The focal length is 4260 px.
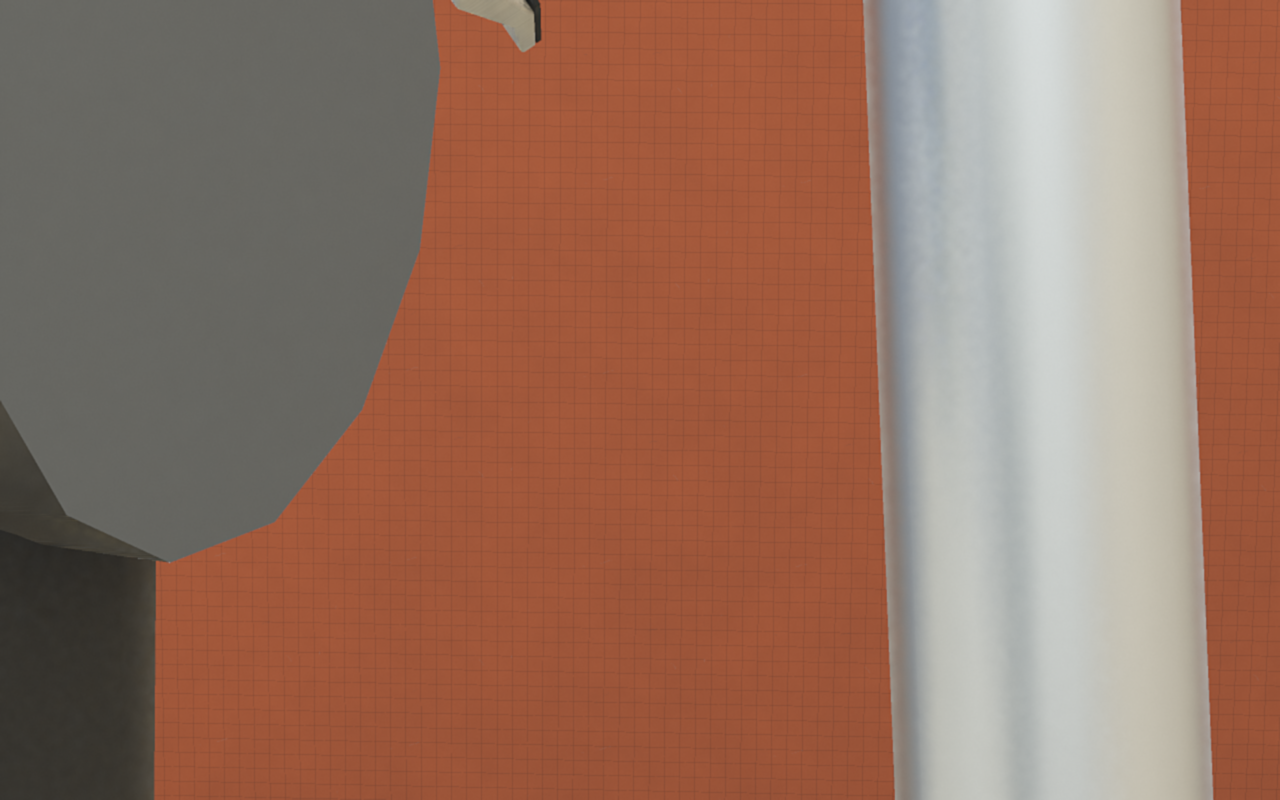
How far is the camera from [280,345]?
0.351 meters

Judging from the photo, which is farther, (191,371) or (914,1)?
(914,1)

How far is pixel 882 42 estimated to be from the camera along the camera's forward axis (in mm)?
683

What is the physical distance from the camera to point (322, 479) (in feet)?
11.251

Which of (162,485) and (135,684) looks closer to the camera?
(162,485)

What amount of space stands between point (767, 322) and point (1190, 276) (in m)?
2.703

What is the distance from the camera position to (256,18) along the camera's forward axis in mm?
343

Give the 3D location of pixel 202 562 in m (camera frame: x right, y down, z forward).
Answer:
(-0.354, 0.132, 3.449)

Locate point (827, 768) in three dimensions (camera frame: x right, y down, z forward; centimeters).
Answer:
(15.3, 30.0, 346.3)

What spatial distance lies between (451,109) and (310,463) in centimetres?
301.4

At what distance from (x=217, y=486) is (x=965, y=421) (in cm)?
33.6

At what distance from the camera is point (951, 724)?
2.208ft

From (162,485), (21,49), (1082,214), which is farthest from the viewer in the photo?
(1082,214)

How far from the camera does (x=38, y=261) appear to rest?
31.9 centimetres

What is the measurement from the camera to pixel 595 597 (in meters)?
3.441

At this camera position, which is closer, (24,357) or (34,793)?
(24,357)

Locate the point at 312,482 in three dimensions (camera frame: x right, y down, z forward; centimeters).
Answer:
(-26.4, 6.6, 343.0)

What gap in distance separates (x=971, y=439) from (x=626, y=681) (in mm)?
2795

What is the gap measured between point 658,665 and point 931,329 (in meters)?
2.786

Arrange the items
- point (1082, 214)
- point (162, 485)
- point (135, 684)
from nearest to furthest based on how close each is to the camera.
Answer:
point (162, 485) < point (135, 684) < point (1082, 214)

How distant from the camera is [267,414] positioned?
35.1 cm

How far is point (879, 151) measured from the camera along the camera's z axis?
68.6cm

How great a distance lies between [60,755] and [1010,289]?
1.109 ft
